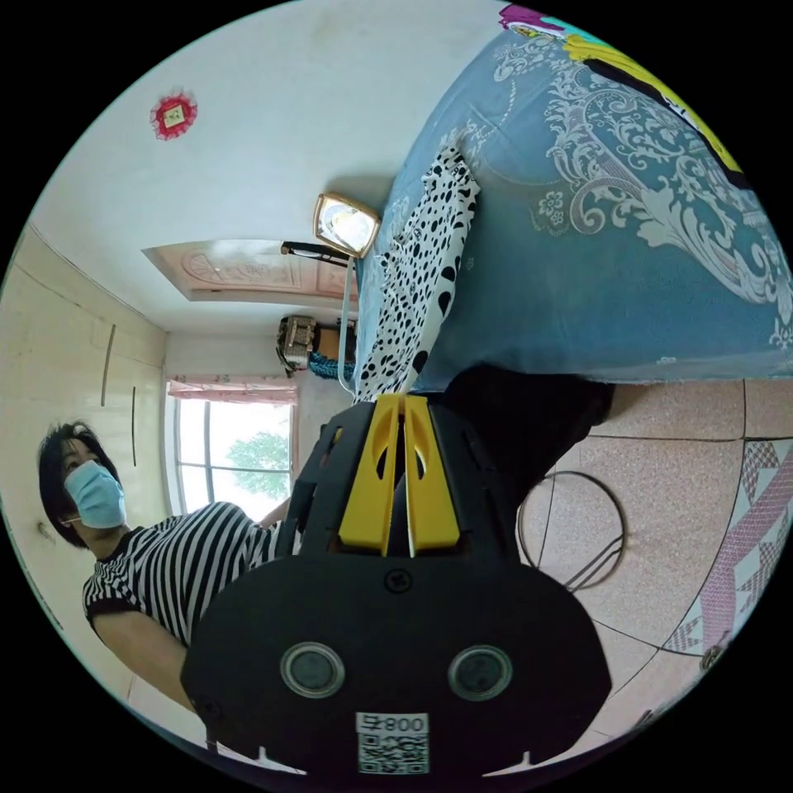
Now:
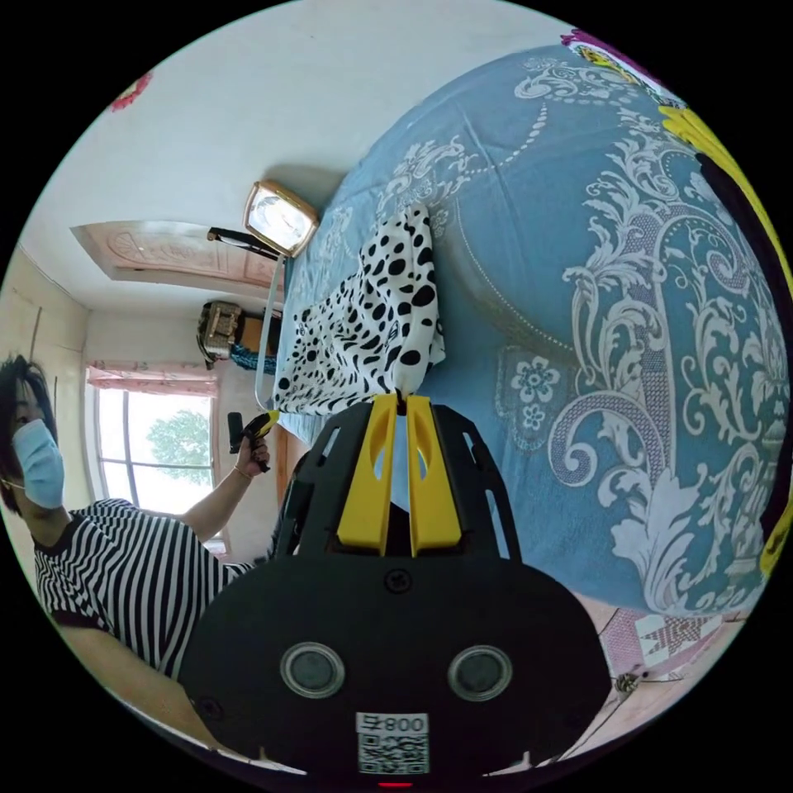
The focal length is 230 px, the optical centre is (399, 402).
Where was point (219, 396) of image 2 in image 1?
[299, 404]
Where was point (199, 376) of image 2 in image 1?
[280, 386]
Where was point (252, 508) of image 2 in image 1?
hidden
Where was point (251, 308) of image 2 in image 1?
[326, 320]
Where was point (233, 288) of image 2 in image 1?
[308, 302]
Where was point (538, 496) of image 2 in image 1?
[581, 251]
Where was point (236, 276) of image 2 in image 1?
[310, 289]
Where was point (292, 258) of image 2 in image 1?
[361, 258]
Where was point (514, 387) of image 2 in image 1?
[541, 213]
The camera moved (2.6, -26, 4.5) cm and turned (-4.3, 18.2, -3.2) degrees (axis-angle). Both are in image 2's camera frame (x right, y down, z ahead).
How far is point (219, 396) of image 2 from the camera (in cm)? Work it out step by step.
Match in image 1: (299, 404)
Lens distortion: too large to triangulate
Depth: about 289.9 cm
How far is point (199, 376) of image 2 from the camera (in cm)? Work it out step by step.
Match in image 1: (280, 386)
Lens distortion: too large to triangulate
Depth: about 263.3 cm
